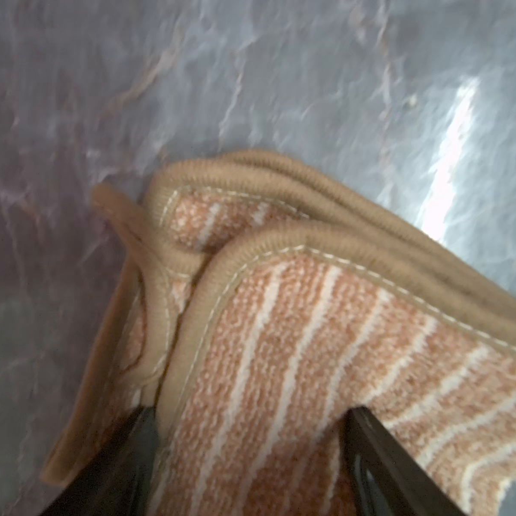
the square terry dishcloth at [331, 334] left or right of hand: right
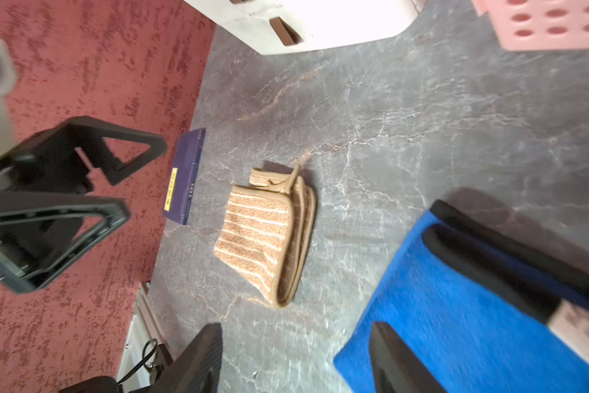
the tan striped cloth at [259, 229] left or right of hand: left
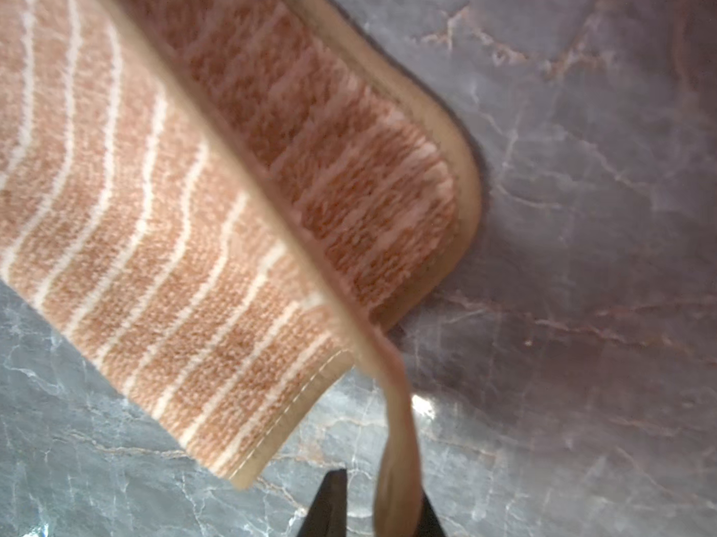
the cloth at [120, 207] left or right of hand: left
